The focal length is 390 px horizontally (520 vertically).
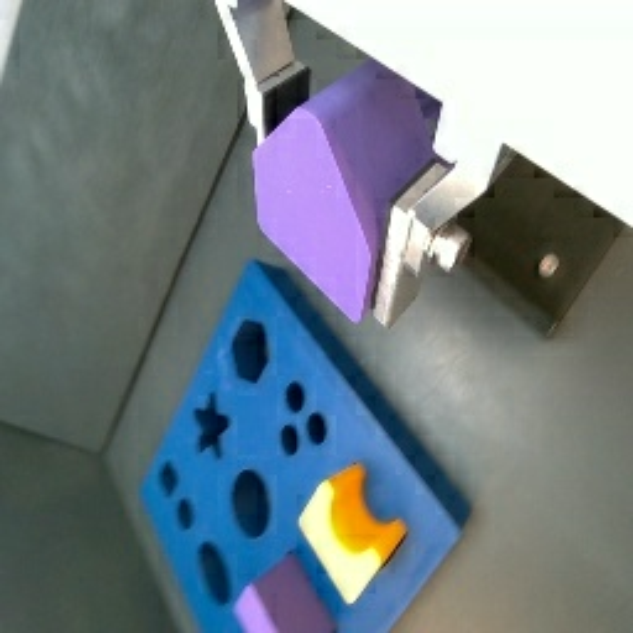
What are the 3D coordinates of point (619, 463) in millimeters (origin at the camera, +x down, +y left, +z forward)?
(69, -196, 243)

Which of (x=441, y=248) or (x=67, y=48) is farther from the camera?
(x=67, y=48)

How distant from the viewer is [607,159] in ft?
0.20

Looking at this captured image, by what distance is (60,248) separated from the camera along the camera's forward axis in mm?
427

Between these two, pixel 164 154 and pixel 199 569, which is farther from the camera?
pixel 164 154

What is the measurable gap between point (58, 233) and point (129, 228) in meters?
0.08

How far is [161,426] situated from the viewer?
0.47 meters

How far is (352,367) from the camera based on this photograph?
0.32m

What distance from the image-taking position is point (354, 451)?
283 millimetres

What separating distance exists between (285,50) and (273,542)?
0.28 meters

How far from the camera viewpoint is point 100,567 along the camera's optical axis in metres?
0.44

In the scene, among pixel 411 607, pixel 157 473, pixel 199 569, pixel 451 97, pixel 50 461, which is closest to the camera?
pixel 451 97

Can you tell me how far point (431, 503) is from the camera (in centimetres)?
25.3

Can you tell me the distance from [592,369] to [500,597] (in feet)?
0.44

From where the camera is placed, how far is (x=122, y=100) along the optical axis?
390 mm

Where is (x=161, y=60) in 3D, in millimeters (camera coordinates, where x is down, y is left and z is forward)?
(-194, 147, 384)

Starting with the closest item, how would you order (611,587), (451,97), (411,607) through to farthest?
(451,97) < (611,587) < (411,607)

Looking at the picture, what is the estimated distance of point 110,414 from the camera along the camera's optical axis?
19.84 inches

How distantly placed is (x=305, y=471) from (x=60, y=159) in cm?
34.7

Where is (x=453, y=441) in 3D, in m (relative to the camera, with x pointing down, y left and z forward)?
(0.070, -0.110, 0.295)

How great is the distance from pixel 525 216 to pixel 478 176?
20.4 centimetres

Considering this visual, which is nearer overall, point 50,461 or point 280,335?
point 280,335

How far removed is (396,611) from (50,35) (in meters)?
0.48
